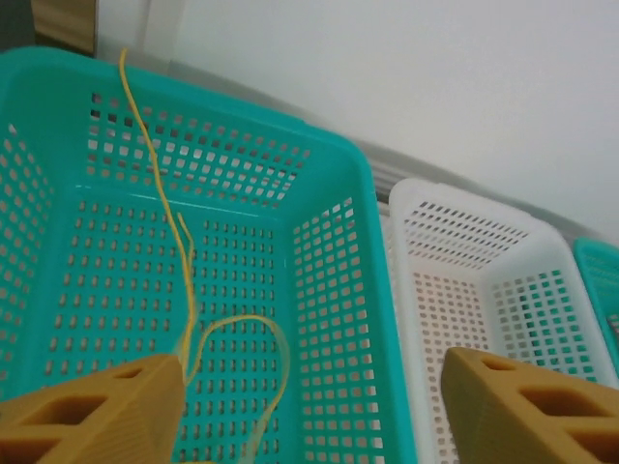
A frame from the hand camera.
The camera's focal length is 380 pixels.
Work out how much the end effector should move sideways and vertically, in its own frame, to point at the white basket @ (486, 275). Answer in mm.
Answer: The in-plane displacement from the gripper axis to the white basket @ (486, 275) amounts to 228 mm right and 191 mm down.
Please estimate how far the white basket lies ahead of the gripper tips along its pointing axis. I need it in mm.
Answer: Ignoring sideways offset, the white basket is ahead of the fingertips along the approach axis by 337 mm.
